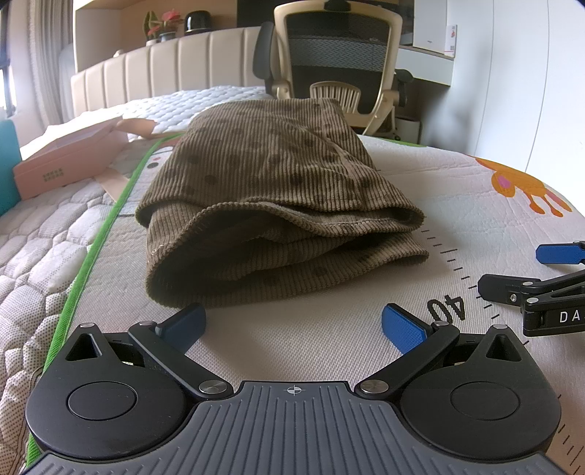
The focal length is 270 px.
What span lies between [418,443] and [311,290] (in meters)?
0.133

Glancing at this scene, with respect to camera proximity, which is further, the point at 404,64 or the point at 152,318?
the point at 404,64

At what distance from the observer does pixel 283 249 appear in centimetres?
16.9

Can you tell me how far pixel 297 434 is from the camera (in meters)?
0.046

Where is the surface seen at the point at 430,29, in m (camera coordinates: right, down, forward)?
(0.746, -1.173, 1.021)

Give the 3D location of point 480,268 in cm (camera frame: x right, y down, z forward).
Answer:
(15.7, 2.2, 19.3)

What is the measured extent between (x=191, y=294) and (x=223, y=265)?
0.087ft

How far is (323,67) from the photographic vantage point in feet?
2.924

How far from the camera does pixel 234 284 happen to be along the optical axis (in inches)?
6.60

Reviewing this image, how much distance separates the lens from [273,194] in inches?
7.64

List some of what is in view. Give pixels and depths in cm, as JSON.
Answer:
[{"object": "folded brown corduroy garment", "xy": [271, 205], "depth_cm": 15.8}, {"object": "pink box", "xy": [66, 164], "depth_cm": 29.7}]

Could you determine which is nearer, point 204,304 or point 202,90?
point 204,304

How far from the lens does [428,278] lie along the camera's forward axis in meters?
0.185

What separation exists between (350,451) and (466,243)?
0.234 meters

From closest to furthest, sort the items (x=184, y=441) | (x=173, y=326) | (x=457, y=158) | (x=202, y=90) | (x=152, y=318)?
(x=184, y=441) → (x=173, y=326) → (x=152, y=318) → (x=457, y=158) → (x=202, y=90)

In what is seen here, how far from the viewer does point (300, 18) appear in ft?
2.380

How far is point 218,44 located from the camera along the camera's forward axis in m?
1.041

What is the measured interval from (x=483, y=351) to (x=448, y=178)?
302 mm
